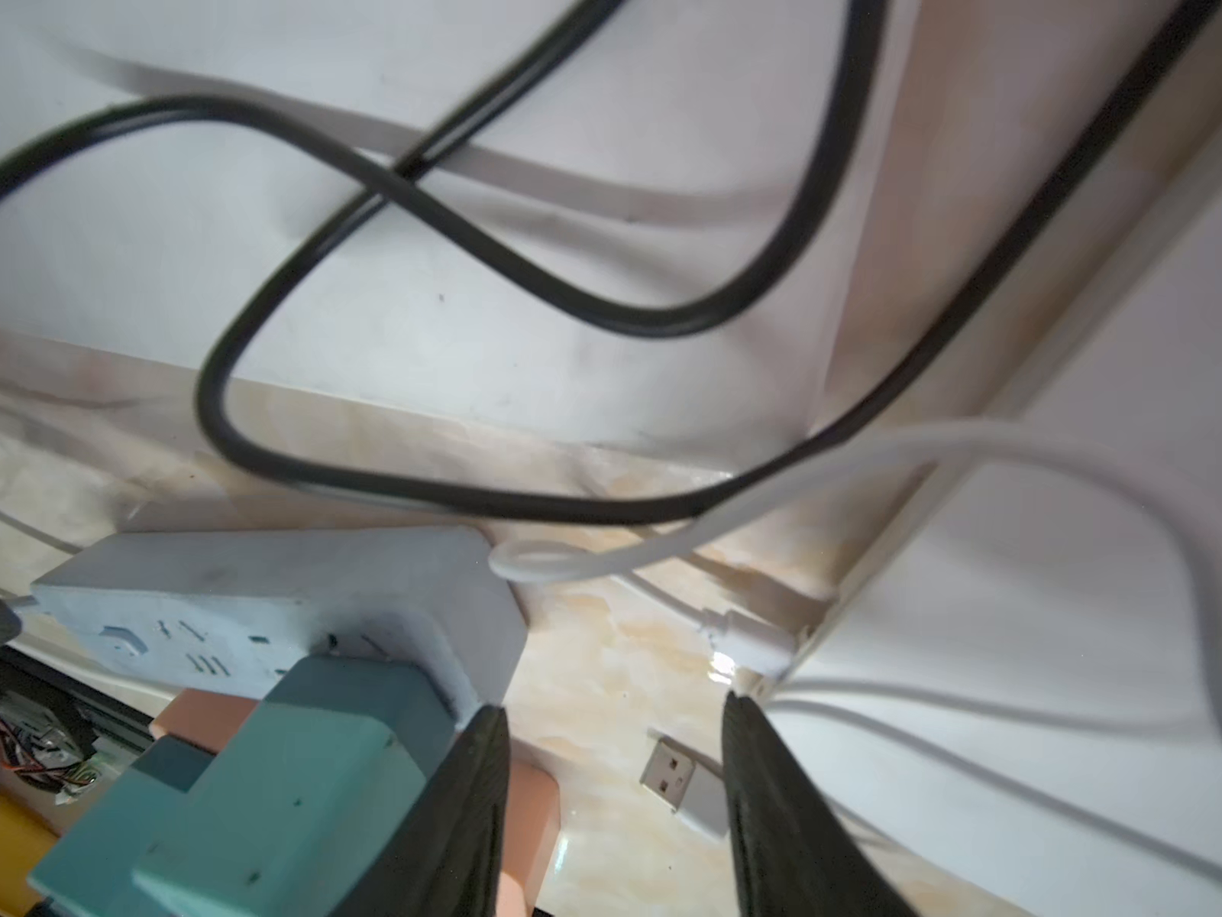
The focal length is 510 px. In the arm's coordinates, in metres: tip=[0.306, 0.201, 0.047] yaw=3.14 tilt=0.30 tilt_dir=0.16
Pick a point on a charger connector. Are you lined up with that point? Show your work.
Charger connector: at (748, 648)
Going straight down, the gripper lands at: (659, 595)
Gap right in the image ≈ 0.022 m
Gap up in the image ≈ 0.000 m
Image right, in the arm's axes = (cos(yaw), sin(yaw)) = (cos(3.14), sin(3.14)) = (-1.000, 0.002)
Image up, in the arm's axes = (-sin(yaw), cos(yaw)) = (-0.002, -1.000)
Move = gap right × image right + gap up × image up = 0.022 × (-1.000, 0.002) + 0.000 × (-0.002, -1.000) = (-0.022, 0.000) m
Target = tip + move = (0.306, 0.201) + (-0.022, 0.000) = (0.284, 0.201) m
Length of the move = √((-0.022)² + 0.000²) = 0.022 m
Lined up (within 0.02 m)? 0.022 ≥ 0.02, so no
